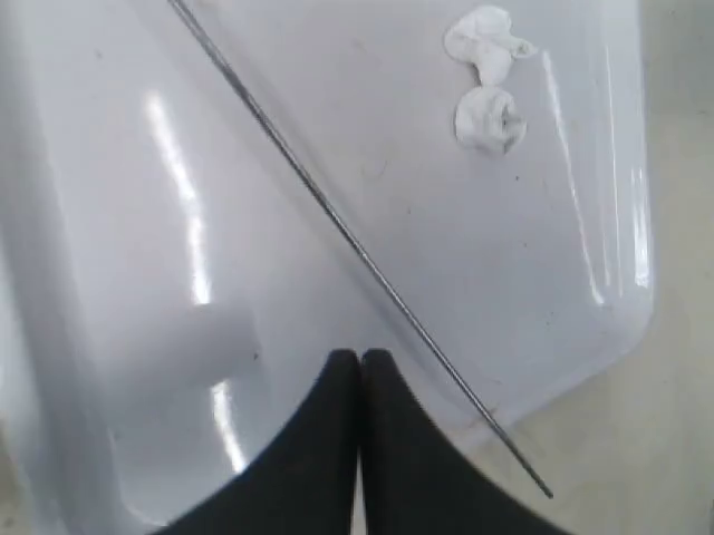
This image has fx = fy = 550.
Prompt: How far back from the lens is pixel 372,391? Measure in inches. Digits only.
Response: 3.7

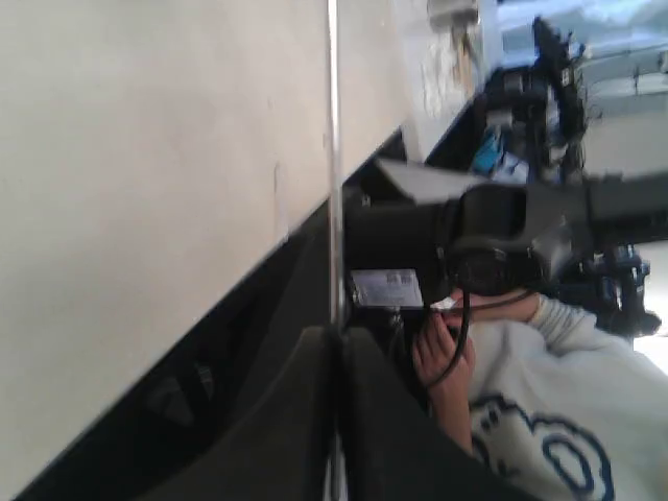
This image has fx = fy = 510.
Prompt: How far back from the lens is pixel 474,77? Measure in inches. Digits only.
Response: 51.6

